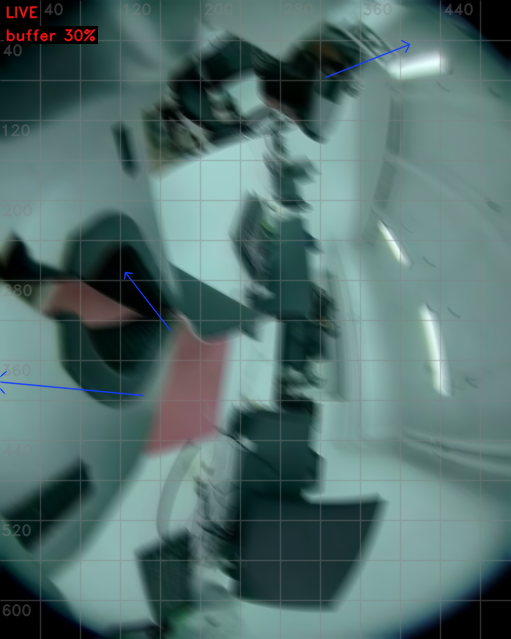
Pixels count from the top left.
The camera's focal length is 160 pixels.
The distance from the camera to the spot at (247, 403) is 56 cm.
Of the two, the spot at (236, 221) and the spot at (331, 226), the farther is the spot at (331, 226).
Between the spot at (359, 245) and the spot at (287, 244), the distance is 505 cm.
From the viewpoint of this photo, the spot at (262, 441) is 45 cm away.
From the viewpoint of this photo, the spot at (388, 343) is 282 cm away.
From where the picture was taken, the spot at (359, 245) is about 424 cm away.
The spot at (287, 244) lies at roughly 86 cm from the camera.
